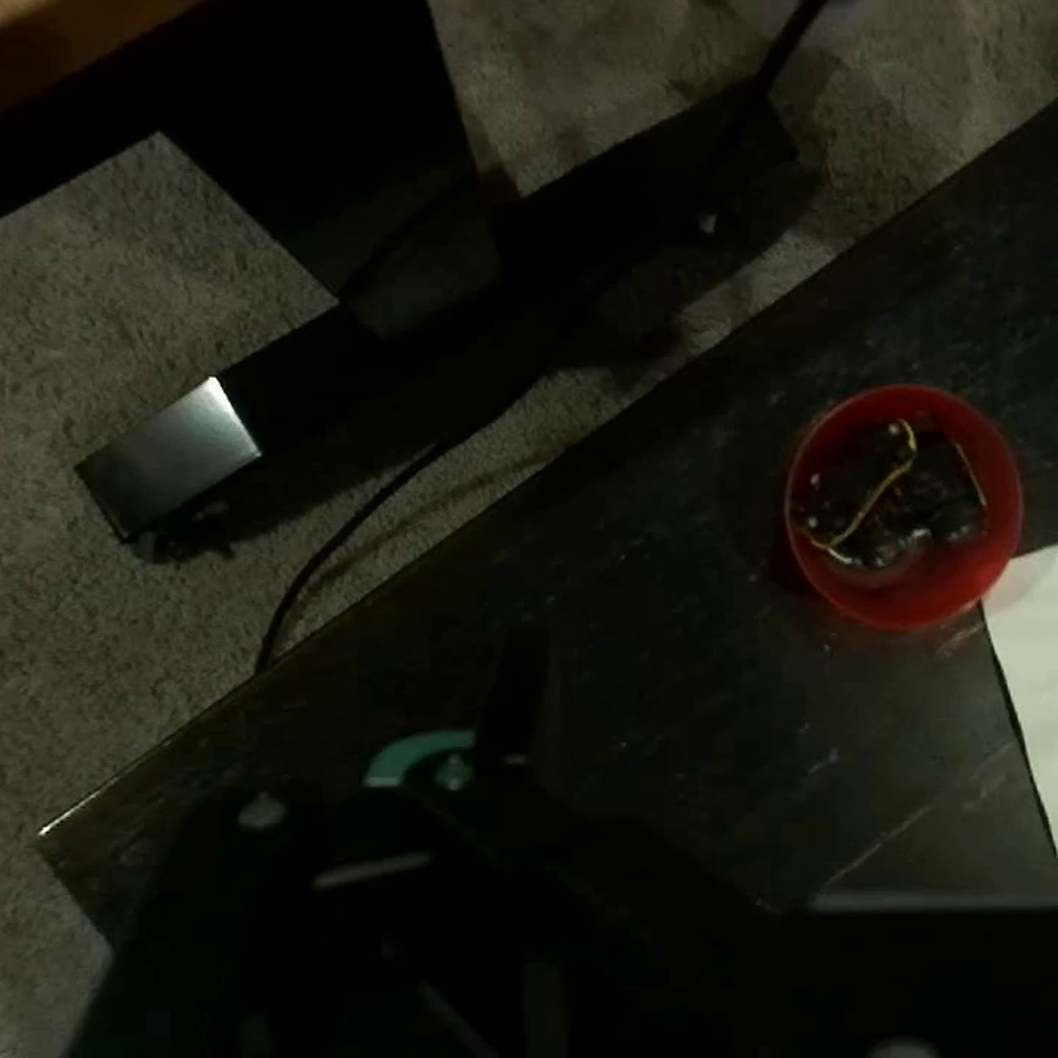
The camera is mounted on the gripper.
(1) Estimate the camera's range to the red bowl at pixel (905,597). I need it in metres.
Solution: 0.553
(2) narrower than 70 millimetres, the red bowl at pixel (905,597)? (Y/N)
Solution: N
